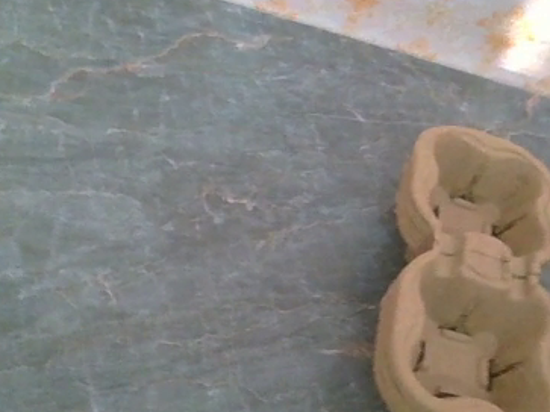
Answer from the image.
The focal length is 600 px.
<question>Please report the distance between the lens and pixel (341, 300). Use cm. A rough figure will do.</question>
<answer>roughly 39 centimetres</answer>
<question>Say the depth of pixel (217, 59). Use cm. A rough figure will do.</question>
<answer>roughly 50 centimetres</answer>
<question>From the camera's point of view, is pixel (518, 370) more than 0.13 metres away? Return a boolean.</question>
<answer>true</answer>
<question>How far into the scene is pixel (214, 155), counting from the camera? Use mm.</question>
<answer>roughly 436 millimetres</answer>
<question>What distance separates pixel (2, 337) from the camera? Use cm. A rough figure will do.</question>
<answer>roughly 33 centimetres</answer>
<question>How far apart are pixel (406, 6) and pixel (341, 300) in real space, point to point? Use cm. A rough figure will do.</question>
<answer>roughly 31 centimetres</answer>
